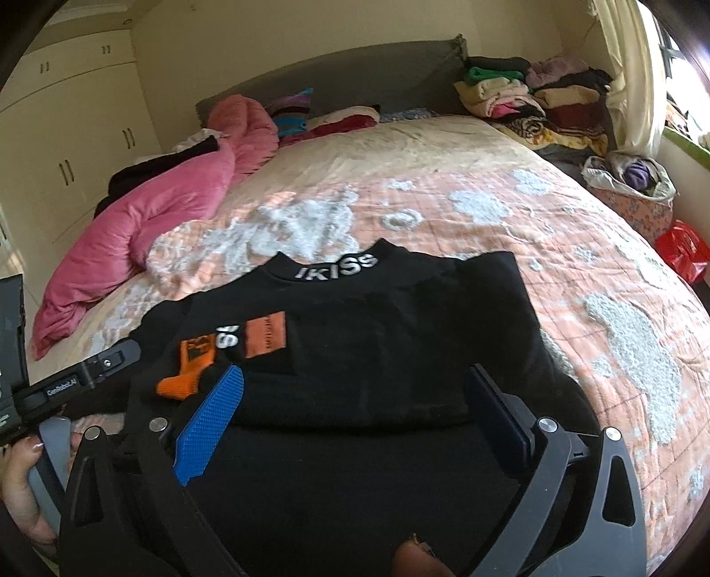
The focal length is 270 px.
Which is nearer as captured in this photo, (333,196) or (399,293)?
(399,293)

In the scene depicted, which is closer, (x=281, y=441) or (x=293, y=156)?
(x=281, y=441)

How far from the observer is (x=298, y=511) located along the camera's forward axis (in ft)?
0.403

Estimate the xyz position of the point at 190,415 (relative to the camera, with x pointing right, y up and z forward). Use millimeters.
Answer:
(-55, -42, 72)

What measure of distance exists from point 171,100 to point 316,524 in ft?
10.094

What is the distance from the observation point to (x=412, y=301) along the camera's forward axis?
24.8cm

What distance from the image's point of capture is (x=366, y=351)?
218 mm

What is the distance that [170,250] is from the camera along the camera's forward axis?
0.513m

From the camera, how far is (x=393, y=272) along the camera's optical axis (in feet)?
0.935

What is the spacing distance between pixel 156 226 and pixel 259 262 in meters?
0.397

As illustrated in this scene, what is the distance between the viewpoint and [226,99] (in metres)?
1.404

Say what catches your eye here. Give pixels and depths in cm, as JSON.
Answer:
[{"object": "bed cover", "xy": [488, 209], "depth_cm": 37.9}]

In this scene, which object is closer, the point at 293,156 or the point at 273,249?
the point at 273,249

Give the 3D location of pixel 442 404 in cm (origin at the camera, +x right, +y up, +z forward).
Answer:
(6.1, -7.7, 16.8)

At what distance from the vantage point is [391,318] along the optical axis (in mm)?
239

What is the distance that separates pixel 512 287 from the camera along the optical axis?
21.3 centimetres

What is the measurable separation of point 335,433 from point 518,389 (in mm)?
130

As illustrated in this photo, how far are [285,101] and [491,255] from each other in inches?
72.07
